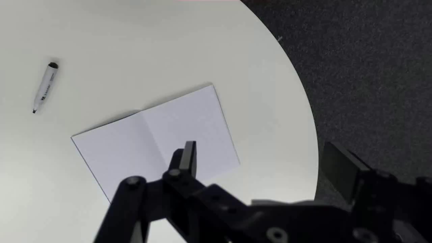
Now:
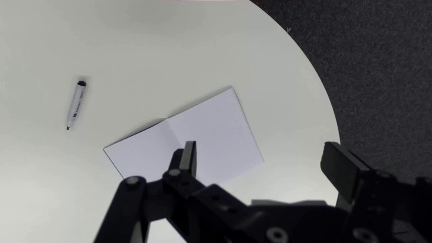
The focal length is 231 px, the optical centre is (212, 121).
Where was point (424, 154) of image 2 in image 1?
[403, 172]
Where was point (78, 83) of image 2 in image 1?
[49, 64]
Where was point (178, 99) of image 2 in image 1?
[155, 91]
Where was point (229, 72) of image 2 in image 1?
[210, 68]
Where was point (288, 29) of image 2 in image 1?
[279, 38]
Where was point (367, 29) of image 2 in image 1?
[355, 45]
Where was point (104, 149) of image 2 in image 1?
[72, 137]
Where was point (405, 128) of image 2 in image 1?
[387, 146]
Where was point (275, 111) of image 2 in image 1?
[255, 113]
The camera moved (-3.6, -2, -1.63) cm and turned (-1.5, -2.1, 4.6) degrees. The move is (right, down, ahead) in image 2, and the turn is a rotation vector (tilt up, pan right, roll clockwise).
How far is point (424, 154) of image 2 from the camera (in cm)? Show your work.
Match in image 1: (403, 172)
Lens distortion: small
With the camera's turn undone = (403, 172) rotated by (1.5, 2.1, -4.6) degrees = (420, 151)
Shift in x = 420 - 424 = -4 px, too small to triangulate
Depth by eye ~ 158.6 cm
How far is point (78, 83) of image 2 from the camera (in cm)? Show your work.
Match in image 1: (49, 64)
Lens distortion: small
With the camera's turn undone = (49, 64) rotated by (1.5, 2.1, -4.6) degrees = (56, 72)
Shift in x = 56 - 78 = -22 px
Pixels from centre = 56 - 212 = -156 px
Depth = (focal length * move right - pixels from centre * move ahead) / shift = (231 * (-3.6) - (-156) * (-1.63)) / (-22) = (-831.6 - 254.28) / (-22) = -1085.88 / (-22) = 49.4 cm
